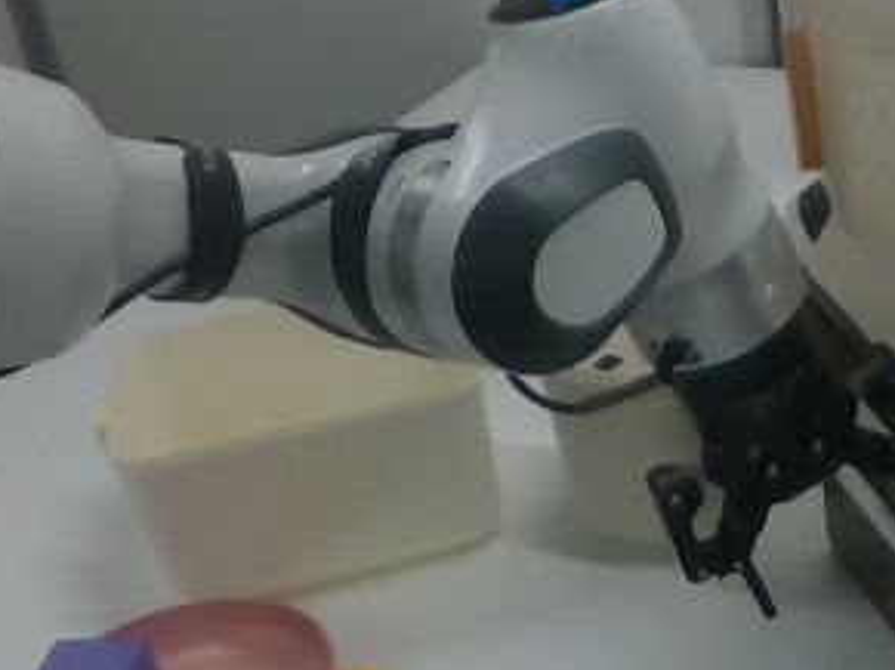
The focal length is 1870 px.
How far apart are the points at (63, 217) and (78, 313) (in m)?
0.036
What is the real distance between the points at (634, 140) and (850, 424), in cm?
21.5
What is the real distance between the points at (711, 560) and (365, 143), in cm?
27.2
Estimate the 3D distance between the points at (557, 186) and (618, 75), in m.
0.059
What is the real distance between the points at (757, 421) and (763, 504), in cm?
6.2
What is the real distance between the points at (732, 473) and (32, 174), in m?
0.405
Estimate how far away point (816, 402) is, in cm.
89.0
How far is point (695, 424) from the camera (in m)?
0.901
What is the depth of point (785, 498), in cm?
93.8
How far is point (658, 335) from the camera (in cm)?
85.1
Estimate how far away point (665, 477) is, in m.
0.926
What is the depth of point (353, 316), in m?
0.815
